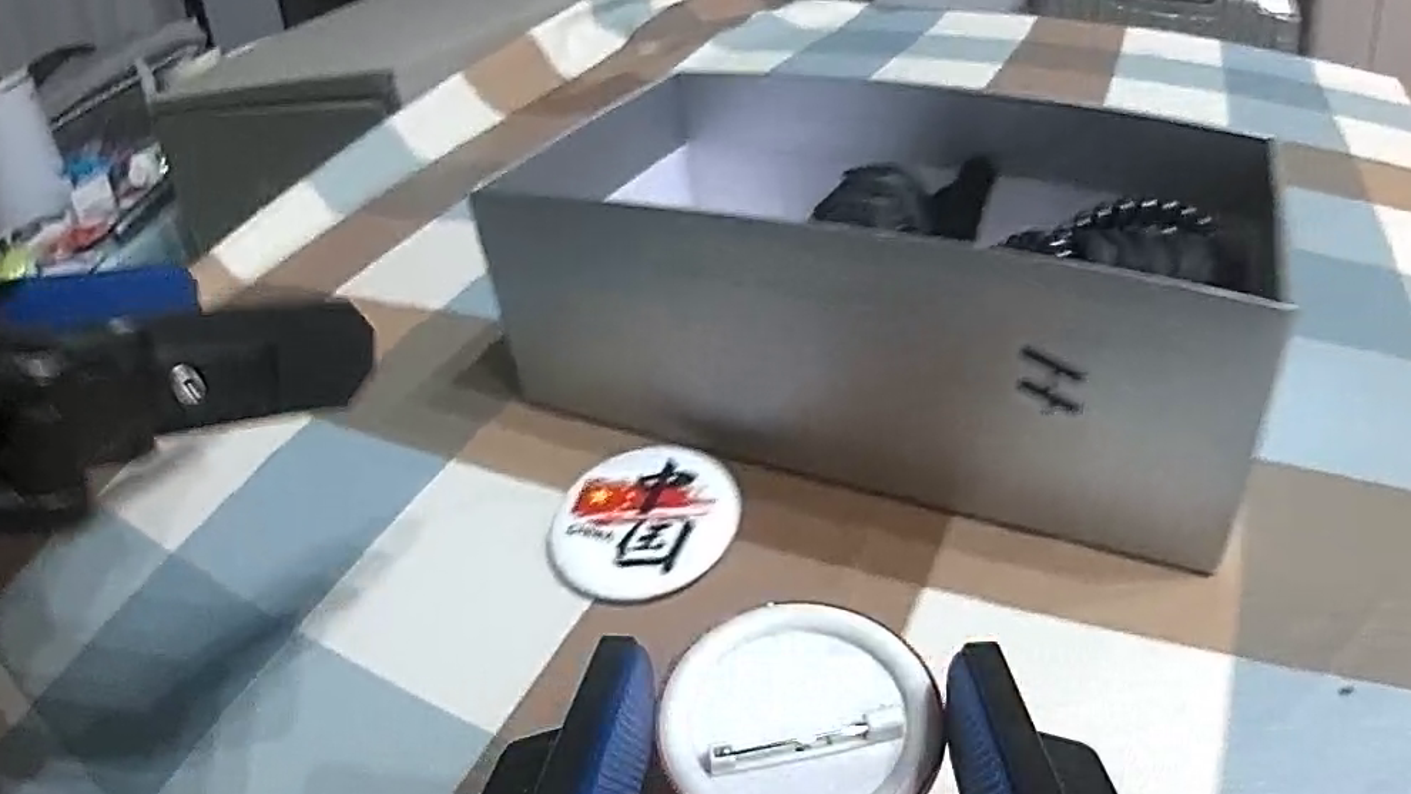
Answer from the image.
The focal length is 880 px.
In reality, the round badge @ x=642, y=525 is 4.3 centimeters wide.
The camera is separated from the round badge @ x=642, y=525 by 18.6 centimeters.
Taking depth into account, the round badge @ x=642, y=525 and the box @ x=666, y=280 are 5.3 centimeters apart.
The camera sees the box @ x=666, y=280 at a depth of 18.5 centimeters.
